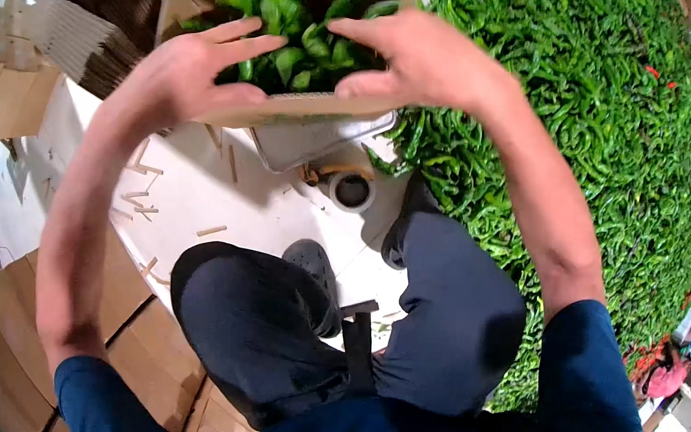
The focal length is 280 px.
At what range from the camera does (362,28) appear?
199 mm

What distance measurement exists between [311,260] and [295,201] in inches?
5.73

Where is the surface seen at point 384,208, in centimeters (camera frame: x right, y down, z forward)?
(9.5, -1.8, 68.5)

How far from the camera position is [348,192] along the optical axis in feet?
2.072

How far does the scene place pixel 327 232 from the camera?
69.4 cm

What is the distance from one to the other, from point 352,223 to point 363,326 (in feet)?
0.900

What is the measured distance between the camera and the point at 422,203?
2.126 ft

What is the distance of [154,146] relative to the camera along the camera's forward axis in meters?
0.603

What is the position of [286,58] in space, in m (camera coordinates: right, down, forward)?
(-0.061, -0.156, 0.246)

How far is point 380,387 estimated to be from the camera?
1.167 feet

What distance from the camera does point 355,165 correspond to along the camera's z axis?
61.7cm

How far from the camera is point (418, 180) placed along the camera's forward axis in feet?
2.169

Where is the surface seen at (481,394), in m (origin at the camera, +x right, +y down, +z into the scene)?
(0.149, 0.203, 0.243)

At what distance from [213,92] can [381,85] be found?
0.145 meters

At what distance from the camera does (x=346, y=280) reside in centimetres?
73.1
